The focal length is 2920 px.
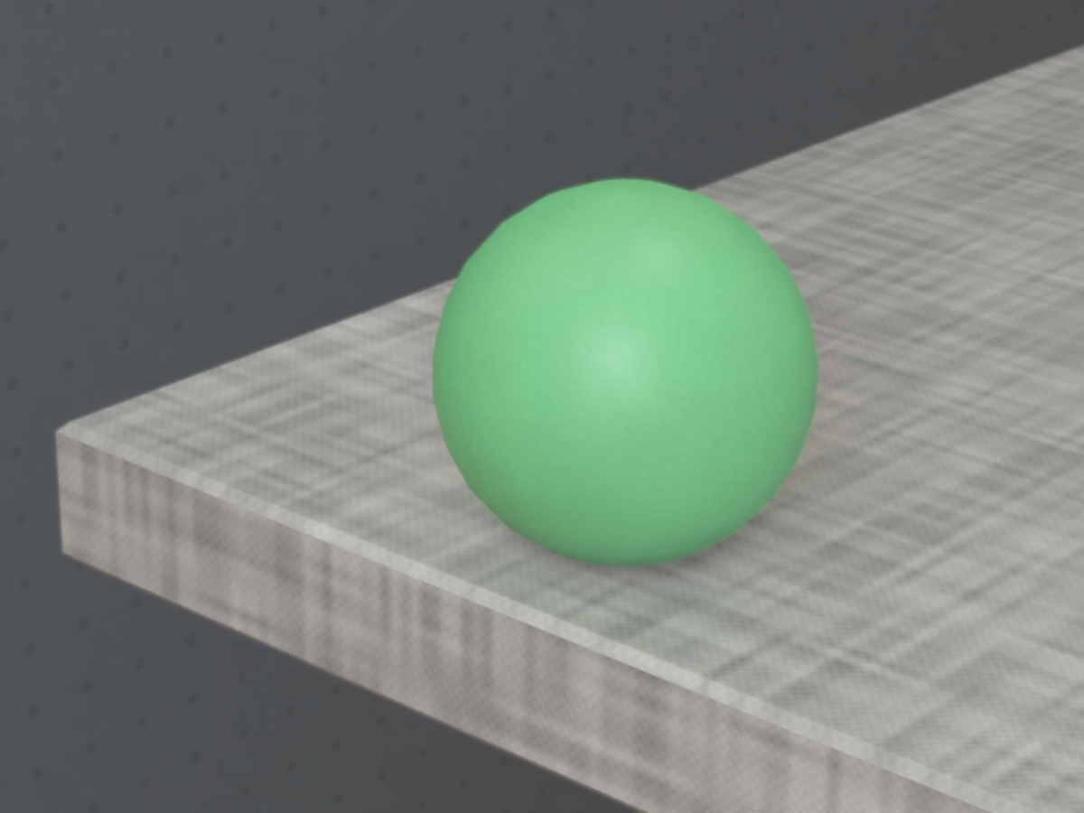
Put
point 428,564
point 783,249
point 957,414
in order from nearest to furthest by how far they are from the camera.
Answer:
point 428,564 → point 957,414 → point 783,249

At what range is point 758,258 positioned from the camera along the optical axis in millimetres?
489

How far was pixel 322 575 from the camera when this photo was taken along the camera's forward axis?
528mm

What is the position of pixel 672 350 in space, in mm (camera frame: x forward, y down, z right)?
(473, -9, 21)

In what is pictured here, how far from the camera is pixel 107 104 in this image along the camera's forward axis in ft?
3.039

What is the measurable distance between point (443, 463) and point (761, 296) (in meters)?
0.092

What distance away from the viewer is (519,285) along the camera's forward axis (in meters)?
0.481

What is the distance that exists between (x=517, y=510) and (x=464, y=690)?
39 mm

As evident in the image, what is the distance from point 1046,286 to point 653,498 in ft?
0.636

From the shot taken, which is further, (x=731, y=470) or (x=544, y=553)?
(x=544, y=553)

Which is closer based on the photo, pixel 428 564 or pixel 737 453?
pixel 737 453

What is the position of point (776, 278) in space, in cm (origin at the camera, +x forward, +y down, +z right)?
(49.0, -2.1, 3.9)

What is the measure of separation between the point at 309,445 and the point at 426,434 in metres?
0.023

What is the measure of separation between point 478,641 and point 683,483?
0.167 ft

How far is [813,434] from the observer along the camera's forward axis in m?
0.567

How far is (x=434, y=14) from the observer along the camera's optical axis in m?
1.032

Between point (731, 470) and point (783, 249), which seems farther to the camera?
point (783, 249)

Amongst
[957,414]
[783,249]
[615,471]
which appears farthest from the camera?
[783,249]

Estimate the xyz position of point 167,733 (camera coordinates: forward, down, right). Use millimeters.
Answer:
(1025, 115, -131)

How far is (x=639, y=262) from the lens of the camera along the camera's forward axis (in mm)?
477

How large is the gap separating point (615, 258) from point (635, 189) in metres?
0.020

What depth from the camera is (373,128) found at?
40.30 inches

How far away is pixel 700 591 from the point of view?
19.79 inches
